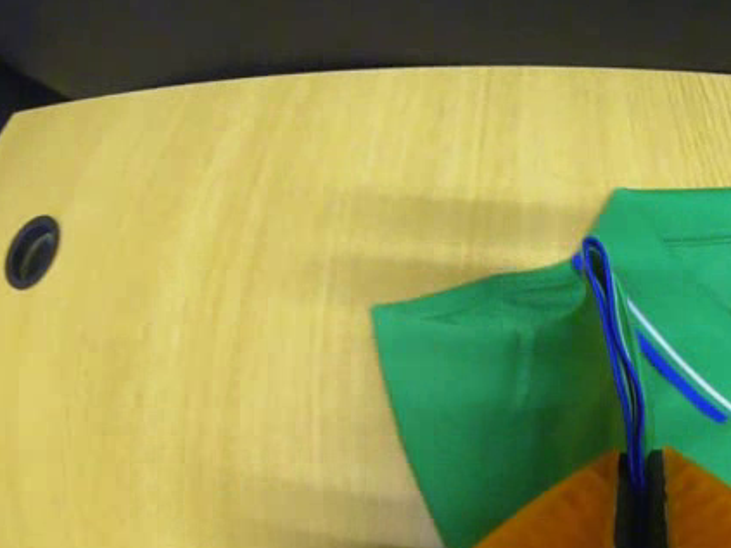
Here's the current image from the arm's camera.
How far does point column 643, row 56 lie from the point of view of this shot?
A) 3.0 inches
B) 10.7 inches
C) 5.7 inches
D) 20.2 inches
B) 10.7 inches
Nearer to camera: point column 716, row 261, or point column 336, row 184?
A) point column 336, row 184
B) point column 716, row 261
B) point column 716, row 261
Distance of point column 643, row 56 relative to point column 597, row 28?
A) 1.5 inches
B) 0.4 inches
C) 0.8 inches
A) 1.5 inches
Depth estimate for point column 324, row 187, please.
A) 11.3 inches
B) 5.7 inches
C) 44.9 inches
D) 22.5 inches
A) 11.3 inches
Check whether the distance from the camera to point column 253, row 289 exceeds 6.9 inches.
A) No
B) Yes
B) Yes
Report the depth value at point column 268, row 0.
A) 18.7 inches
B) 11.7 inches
B) 11.7 inches
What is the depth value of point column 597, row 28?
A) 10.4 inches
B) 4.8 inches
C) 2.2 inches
A) 10.4 inches
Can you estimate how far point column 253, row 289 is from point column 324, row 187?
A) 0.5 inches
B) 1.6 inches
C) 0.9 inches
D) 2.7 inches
D) 2.7 inches
